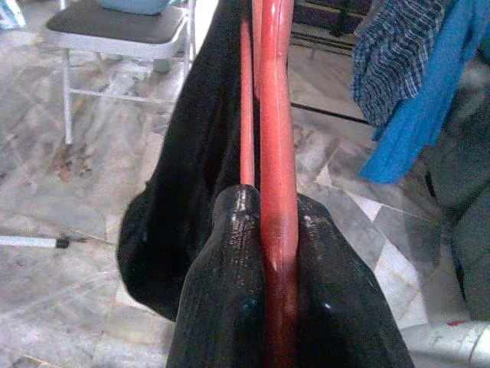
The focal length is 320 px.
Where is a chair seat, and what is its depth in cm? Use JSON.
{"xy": [86, 18], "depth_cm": 91.8}
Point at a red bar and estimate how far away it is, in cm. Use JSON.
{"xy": [278, 174], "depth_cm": 7.4}
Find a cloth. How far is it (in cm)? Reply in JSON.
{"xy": [392, 51], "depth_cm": 80.6}
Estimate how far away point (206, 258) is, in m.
0.06
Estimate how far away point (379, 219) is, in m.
1.12
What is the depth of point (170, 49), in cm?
89.1
